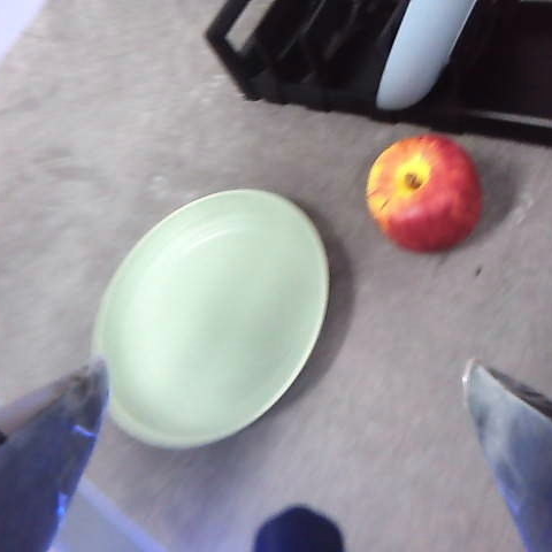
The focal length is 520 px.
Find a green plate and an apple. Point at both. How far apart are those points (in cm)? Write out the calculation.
Green plate: pixel (211, 315), depth ≈ 41.5 cm
Apple: pixel (423, 189), depth ≈ 31.3 cm
Gap across the image ≈ 16.7 cm
Depth gap = 41.5 - 31.3 = 10.2 cm
Total distance = √(gap across the image² + depth gap²) = √(16.7² + 10.2²) = 19.6 cm
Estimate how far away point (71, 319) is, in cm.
47.6
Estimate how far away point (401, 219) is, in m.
0.32
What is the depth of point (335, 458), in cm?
32.9
